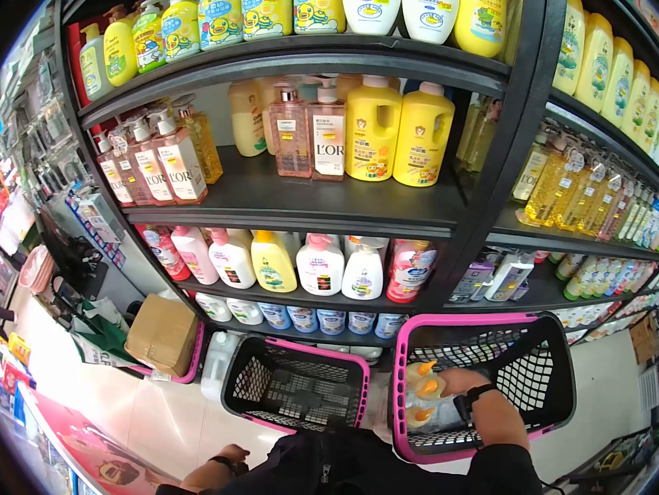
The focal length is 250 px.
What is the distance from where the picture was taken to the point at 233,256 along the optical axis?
2.119ft

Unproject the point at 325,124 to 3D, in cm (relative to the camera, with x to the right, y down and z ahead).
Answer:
(-0.9, -22.3, 42.5)

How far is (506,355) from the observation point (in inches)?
28.51

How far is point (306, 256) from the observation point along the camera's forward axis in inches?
24.15

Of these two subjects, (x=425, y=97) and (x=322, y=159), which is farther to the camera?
(x=322, y=159)

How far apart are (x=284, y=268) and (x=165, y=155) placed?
410mm

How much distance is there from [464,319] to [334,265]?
0.36m

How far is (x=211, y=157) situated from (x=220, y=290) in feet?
1.62

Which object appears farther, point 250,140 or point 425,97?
point 250,140

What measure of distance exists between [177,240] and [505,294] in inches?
39.01

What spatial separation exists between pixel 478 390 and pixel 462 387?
0.213ft

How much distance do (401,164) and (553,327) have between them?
2.344ft

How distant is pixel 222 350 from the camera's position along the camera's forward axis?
39.59 inches

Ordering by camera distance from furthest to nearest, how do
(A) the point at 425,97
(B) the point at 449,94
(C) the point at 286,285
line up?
(C) the point at 286,285 > (B) the point at 449,94 > (A) the point at 425,97

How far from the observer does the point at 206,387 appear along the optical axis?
0.86 m

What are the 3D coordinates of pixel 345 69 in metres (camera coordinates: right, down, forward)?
(0.018, -0.237, 0.279)

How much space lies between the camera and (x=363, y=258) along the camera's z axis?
1.936 ft

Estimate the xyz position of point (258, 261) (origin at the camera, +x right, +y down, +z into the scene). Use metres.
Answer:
(-0.185, 0.036, 0.641)

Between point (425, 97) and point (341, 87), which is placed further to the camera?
point (341, 87)

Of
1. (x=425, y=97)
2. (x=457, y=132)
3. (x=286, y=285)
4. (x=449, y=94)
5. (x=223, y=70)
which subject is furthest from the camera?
(x=286, y=285)

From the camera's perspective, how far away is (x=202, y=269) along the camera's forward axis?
2.302 ft

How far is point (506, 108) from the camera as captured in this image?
0.817ft

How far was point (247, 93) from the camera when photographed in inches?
19.03
